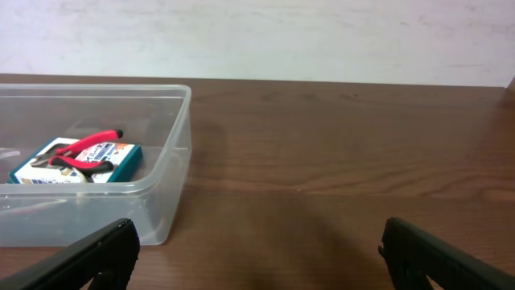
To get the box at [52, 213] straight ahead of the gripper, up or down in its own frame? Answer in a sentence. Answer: The gripper should go down.
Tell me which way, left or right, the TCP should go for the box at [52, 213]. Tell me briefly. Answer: From what I can see, left.
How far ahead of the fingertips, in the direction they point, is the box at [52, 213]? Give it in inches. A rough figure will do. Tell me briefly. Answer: Approx. 4 inches.
